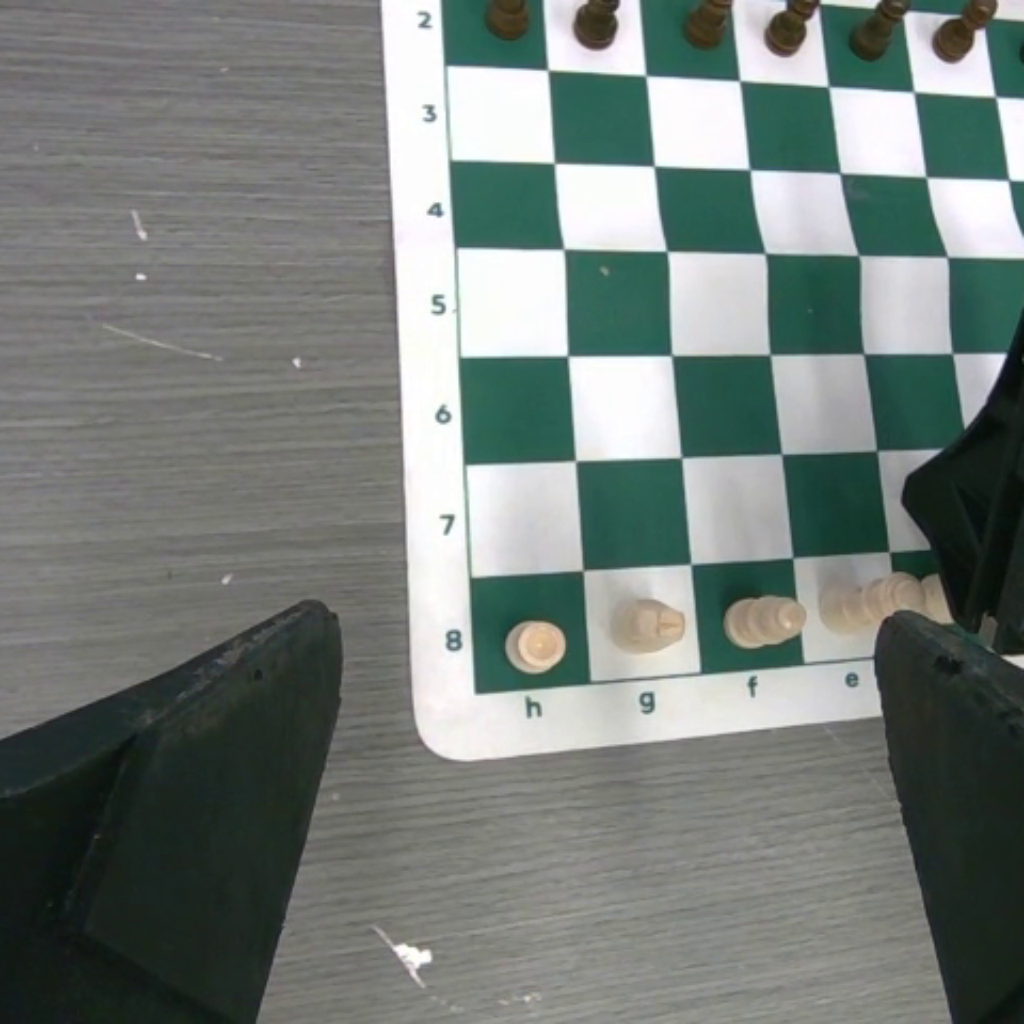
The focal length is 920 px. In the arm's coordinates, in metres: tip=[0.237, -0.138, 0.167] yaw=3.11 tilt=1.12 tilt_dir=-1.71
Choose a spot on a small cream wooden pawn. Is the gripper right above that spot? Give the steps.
Small cream wooden pawn: at (762, 619)
Spot straight below the gripper: (502, 680)
Gap right in the image ≈ 0.075 m
Gap up in the image ≈ 0.018 m
Image right, in the arm's axes = (cos(yaw), sin(yaw)) = (cos(3.11), sin(3.11)) = (-1.000, 0.032)
Image up, in the arm's axes = (-sin(yaw), cos(yaw)) = (-0.032, -1.000)
Move = gap right · image right + gap up · image up = 0.075 · (-1.000, 0.032) + 0.018 · (-0.032, -1.000) = (-0.076, -0.016) m
Goal = tip + move = (0.237, -0.138) + (-0.076, -0.016) = (0.161, -0.154) m
Distance to move = √((-0.076)² + (-0.016)²) = 0.078 m
Lined up (within 0.02 m)? 0.078 ≥ 0.02, so no
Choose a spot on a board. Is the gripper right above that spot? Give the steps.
Board: at (730, 235)
Spot straight below the gripper: (502, 680)
Gap right in the image ≈ 0.077 m
Gap up in the image ≈ 0.162 m
Image right, in the arm's axes = (cos(yaw), sin(yaw)) = (cos(3.11), sin(3.11)) = (-1.000, 0.032)
Image up, in the arm's axes = (-sin(yaw), cos(yaw)) = (-0.032, -1.000)
Move = gap right · image right + gap up · image up = 0.077 · (-1.000, 0.032) + 0.162 · (-0.032, -1.000) = (-0.082, -0.160) m
Goal = tip + move = (0.237, -0.138) + (-0.082, -0.160) = (0.155, -0.298) m
Distance to move = √((-0.082)² + (-0.160)²) = 0.180 m
Lined up (within 0.02 m)? 0.180 ≥ 0.02, so no
